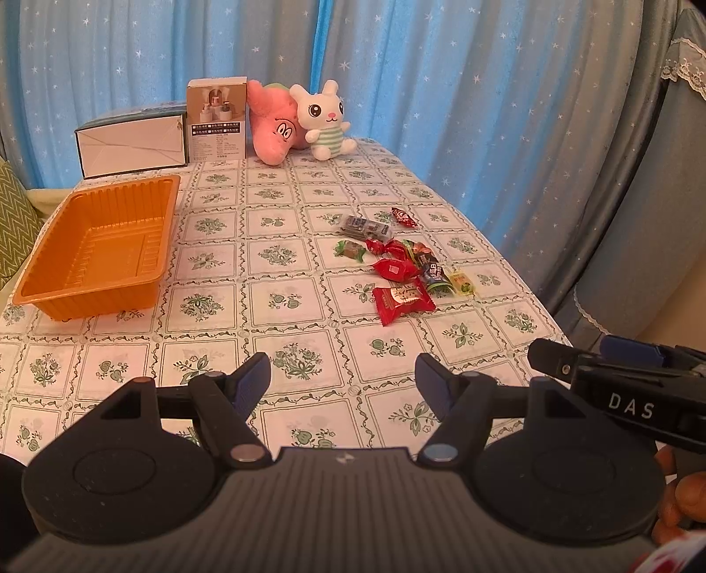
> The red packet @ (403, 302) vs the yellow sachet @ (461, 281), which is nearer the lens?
The red packet.
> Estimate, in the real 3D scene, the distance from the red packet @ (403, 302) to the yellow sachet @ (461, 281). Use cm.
About 12.0 cm.
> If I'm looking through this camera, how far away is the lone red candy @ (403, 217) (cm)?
About 55.2 cm.
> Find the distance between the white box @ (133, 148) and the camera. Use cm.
About 57.6 cm.
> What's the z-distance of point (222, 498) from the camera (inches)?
About 1.8 in.
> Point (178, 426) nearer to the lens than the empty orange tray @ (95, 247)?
Yes.
